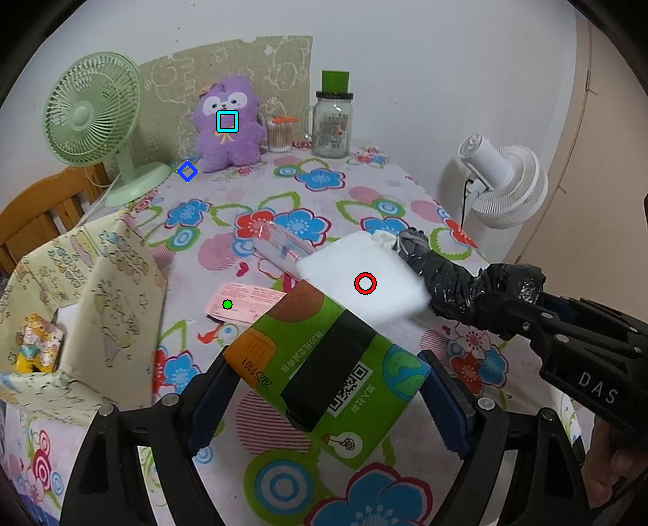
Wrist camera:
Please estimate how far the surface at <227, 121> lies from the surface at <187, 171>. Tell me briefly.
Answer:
That's roughly 139mm.
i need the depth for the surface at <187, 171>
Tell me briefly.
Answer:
Looks like 427mm.
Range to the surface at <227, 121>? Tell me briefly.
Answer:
It's roughly 368mm from the lens.
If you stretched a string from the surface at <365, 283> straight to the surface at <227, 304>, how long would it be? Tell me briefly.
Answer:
The distance is about 121mm.
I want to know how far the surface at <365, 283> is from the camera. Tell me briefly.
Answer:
Its depth is about 169mm.
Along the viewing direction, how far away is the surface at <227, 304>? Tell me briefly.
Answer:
Close to 207mm.
